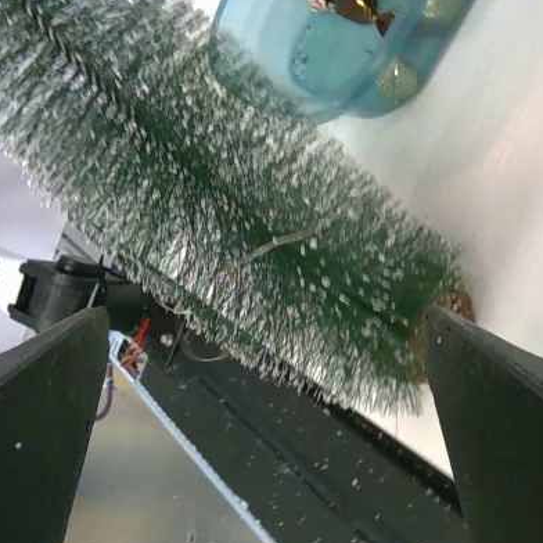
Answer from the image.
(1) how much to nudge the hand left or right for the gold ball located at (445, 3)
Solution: 14.0 centimeters right
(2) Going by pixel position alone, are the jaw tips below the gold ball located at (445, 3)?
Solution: yes
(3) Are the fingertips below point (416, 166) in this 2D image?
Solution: yes
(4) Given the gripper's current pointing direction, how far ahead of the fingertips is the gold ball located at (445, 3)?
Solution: 33.8 centimeters
